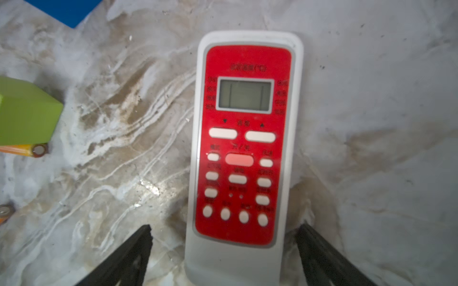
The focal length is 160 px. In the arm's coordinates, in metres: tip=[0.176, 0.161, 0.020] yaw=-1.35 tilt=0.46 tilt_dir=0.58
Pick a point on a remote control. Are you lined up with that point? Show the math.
Remote control: at (244, 149)
Going straight down, the gripper lands at: (223, 233)
Error right in the picture ≈ 0.012 m
Error up in the picture ≈ 0.046 m
Picture right, in the arm's axes = (cos(yaw), sin(yaw)) = (cos(-1.35), sin(-1.35)) = (0.219, -0.976)
Picture up, in the arm's axes = (-sin(yaw), cos(yaw)) = (0.976, 0.219)
Move = error right × picture right + error up × picture up = 0.012 × (0.219, -0.976) + 0.046 × (0.976, 0.219) = (0.048, -0.002) m
Goal = tip + move = (0.176, 0.161) + (0.048, -0.002) = (0.224, 0.159) m
Distance to move = √(0.048² + (-0.002)²) = 0.048 m
Lined up (within 0.02 m)? 0.048 ≥ 0.02, so no
